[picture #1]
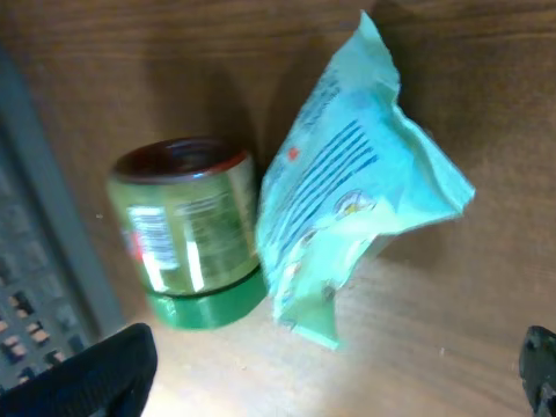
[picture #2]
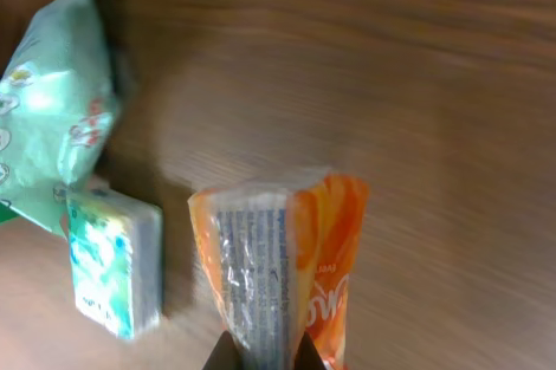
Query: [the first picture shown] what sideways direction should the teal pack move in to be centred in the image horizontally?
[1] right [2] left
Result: 2
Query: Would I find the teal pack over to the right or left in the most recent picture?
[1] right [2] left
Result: 2
